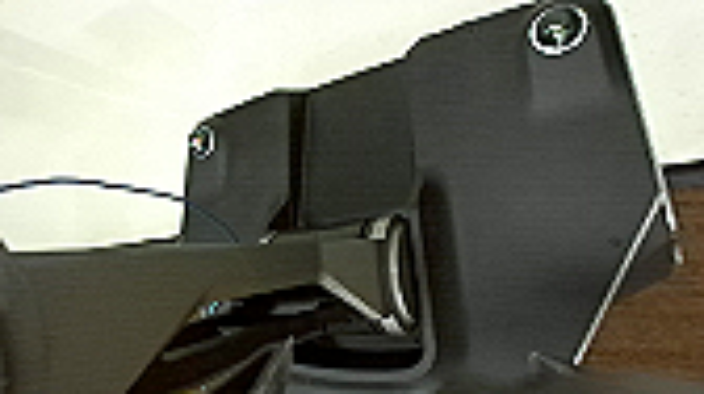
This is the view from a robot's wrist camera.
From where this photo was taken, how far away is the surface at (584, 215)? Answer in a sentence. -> Along the camera's viewing axis, the surface at (584, 215) is 36.3 cm out.
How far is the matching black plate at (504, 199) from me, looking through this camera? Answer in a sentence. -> Measured from the camera, the matching black plate at (504, 199) is 39.5 cm away.
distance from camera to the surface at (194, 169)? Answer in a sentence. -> The surface at (194, 169) has a depth from the camera of 64.0 cm.
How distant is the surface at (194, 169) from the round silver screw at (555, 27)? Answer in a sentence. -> The 3D distance between the round silver screw at (555, 27) and the surface at (194, 169) comes to 55.3 cm.
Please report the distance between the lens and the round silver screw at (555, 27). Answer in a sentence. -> The round silver screw at (555, 27) appears at a camera distance of 39.6 cm.
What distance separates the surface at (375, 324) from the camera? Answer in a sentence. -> The distance from the camera to the surface at (375, 324) is 36.5 cm.
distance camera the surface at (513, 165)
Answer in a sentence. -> The camera sees the surface at (513, 165) at a depth of 39.9 cm.
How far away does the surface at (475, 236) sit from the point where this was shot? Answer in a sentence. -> The camera is separated from the surface at (475, 236) by 39.6 cm.
